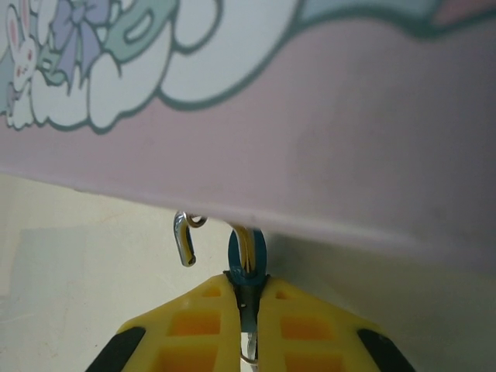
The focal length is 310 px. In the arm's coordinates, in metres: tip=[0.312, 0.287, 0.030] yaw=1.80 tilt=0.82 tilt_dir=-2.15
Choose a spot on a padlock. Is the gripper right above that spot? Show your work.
Padlock: at (246, 256)
Going straight down, the gripper lands at: (280, 284)
Error right in the picture ≈ 0.004 m
Error up in the picture ≈ 0.012 m
Picture right, in the arm's axes = (cos(yaw), sin(yaw)) = (cos(1.80), sin(1.80)) = (-0.227, 0.974)
Picture up, in the arm's axes = (-sin(yaw), cos(yaw)) = (-0.974, -0.227)
Move = error right × picture right + error up × picture up = 0.004 × (-0.227, 0.974) + 0.012 × (-0.974, -0.227) = (-0.013, 0.001) m
New position = tip + move = (0.312, 0.287) + (-0.013, 0.001) = (0.299, 0.288) m
Length of the move = √((-0.013)² + 0.001²) = 0.013 m
Lined up (within 0.02 m)? 0.013 < 0.02, so yes
